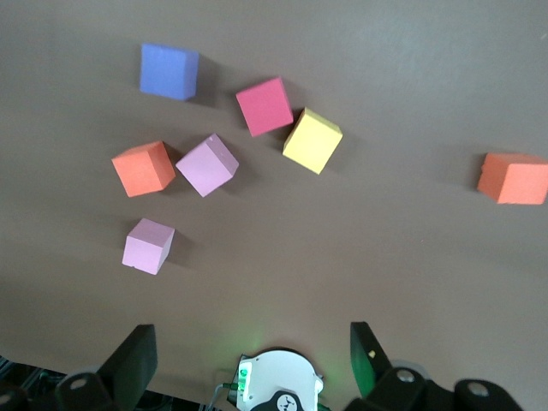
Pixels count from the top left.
Q1. Sliding the orange block @ (143, 167) straight sideways out of the frame, which way is the longer trip, left or right? Answer in JSON.
A1. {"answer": "right"}

Q2. If the pink block @ (265, 106) is towed to the left on screen, is it being pulled toward the orange block @ (143, 167)? Answer in JSON.
A2. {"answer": "yes"}

Q3. Sweeping sideways from the photo's centre, which direction gets you to the purple block @ (149, 239) before you hit the edge, left or right? Answer in JSON.
A3. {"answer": "left"}

Q4. If you were aiming the camera, would you swing it right or left to put the purple block @ (149, 239) dead centre? Answer in JSON.
A4. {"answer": "left"}

